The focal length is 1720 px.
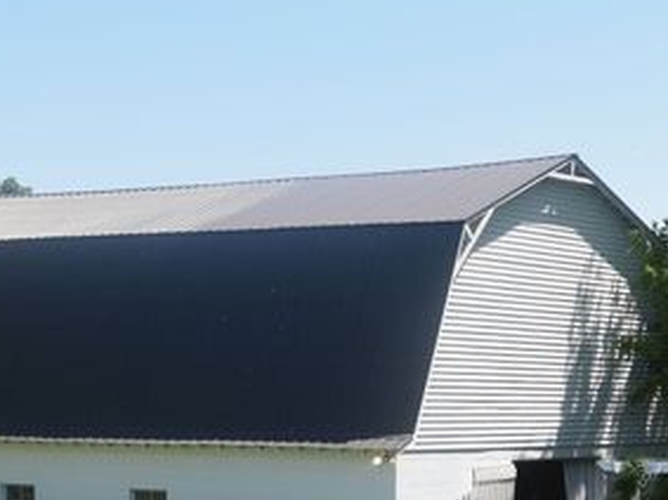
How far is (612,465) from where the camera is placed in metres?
26.9

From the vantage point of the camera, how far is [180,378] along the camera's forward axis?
2698 cm

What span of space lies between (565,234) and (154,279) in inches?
270

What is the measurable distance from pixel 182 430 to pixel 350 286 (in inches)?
132

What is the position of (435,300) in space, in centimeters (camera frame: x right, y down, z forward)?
(150, 75, 2531)

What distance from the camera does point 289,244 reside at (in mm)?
27507

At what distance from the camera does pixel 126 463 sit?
87.8 feet

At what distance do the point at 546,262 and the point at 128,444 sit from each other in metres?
7.38

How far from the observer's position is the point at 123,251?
2906cm

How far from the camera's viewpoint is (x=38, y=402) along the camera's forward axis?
28169 mm

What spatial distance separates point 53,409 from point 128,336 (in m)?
1.67

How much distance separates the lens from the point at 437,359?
25.3 meters

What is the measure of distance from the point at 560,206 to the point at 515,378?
10.4 feet

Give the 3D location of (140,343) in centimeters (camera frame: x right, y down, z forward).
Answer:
(-310, 150, 2781)

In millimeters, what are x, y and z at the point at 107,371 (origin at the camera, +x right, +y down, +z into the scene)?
(-3624, 1956, 27805)

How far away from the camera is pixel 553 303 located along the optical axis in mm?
28373

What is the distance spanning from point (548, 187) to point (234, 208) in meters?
6.07

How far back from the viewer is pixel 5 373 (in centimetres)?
2899
